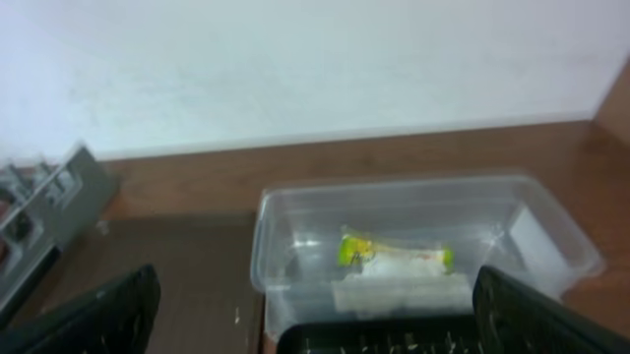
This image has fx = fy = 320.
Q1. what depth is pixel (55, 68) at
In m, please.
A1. Its depth is about 0.534 m.

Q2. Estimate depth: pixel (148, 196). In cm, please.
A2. 55.8 cm, roughly.

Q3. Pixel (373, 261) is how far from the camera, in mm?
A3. 390 mm.

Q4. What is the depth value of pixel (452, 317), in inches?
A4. About 12.9 in from the camera.

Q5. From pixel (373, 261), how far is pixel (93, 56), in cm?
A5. Approximately 54.9 cm.

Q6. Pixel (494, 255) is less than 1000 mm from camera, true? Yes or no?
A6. yes

